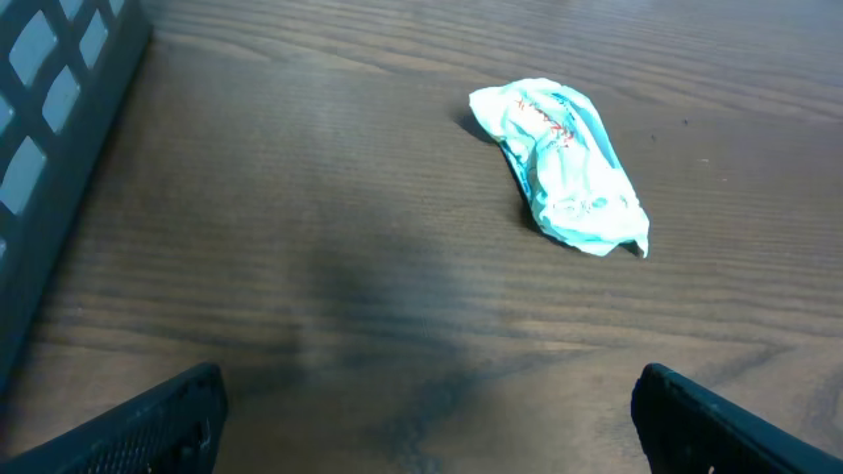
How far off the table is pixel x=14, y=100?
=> 6.8 centimeters.
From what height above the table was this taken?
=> 18.4 centimeters.
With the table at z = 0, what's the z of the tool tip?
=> 8.6 centimeters.
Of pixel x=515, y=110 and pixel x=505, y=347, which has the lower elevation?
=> Pixel x=505, y=347.
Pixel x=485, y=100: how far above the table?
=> 3.1 centimeters.
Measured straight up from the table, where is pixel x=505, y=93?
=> 3.4 centimeters.
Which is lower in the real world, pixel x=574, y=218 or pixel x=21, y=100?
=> Pixel x=574, y=218.
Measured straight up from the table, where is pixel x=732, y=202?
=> 0.0 centimeters.
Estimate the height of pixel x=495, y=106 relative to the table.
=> 3.0 centimeters.
